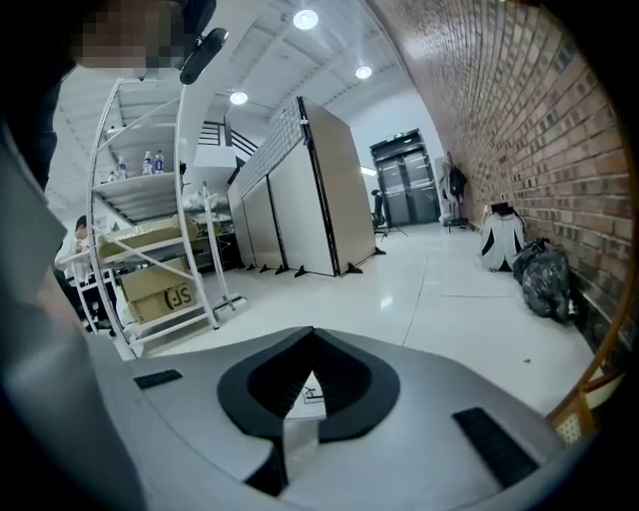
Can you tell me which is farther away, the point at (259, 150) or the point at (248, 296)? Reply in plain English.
That would be the point at (259, 150).
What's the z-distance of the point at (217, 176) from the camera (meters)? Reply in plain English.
Depth: 3.10 metres.
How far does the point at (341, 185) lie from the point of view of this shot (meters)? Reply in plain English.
It's about 1.37 metres away.
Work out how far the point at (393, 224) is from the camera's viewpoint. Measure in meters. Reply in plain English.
Roughly 4.85 metres from the viewpoint.
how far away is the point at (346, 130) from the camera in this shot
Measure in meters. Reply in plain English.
Around 1.54 metres.
